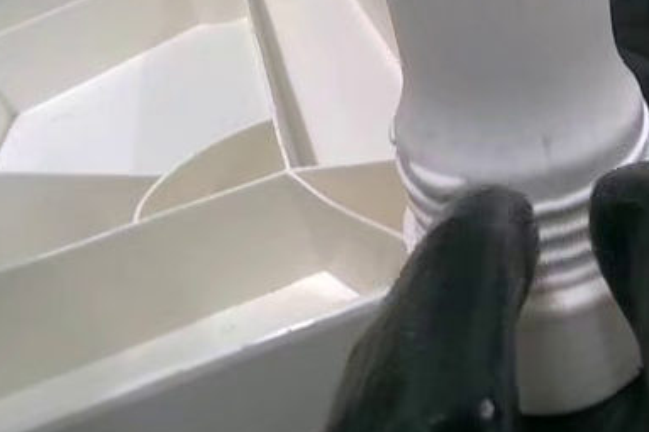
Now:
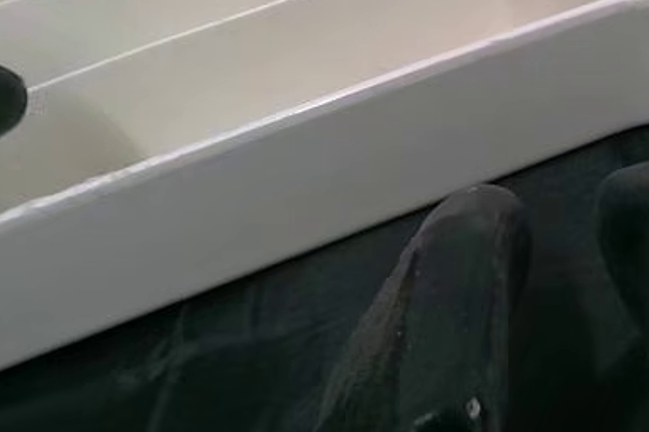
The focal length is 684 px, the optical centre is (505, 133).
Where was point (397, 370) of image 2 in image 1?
on the gripper
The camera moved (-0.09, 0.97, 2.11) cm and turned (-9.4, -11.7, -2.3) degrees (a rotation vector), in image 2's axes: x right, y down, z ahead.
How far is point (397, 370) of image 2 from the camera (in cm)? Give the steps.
In image 1: it moves with the camera, so can't triangulate
Estimated depth: about 6.0 cm
